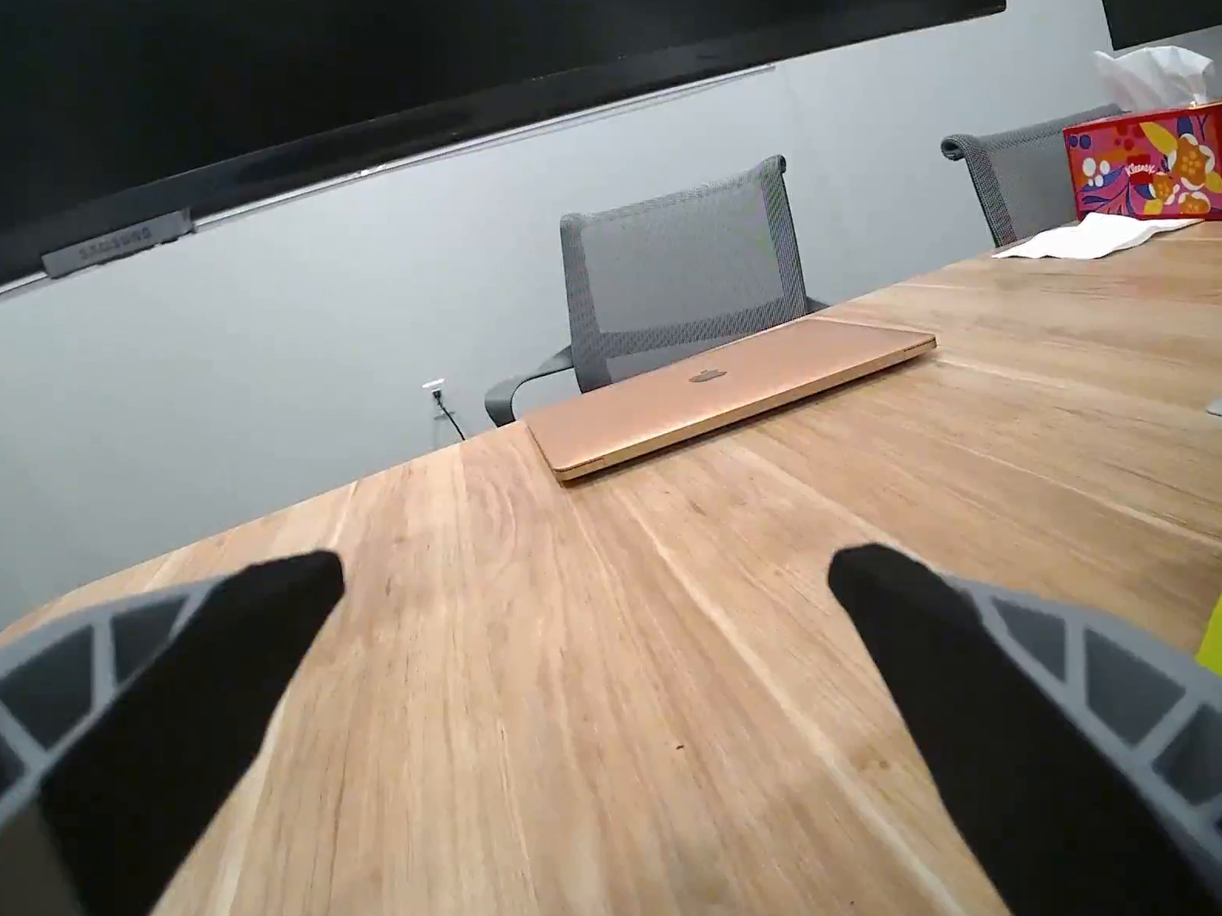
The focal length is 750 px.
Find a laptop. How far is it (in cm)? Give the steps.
Position in the image: (797, 367)
Opposite edges: (540, 450), (889, 327)
Size in pixels = √((889 − 540)² + (450 − 327)²) = 370 px
Actual size ≈ 30.9 cm
Depth = focal length × actual size ÷ size in pixels = 750 × 30.9 ÷ 370 = 62.6 cm
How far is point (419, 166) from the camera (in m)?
2.401
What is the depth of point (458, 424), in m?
2.495
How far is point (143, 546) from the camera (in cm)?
229.4
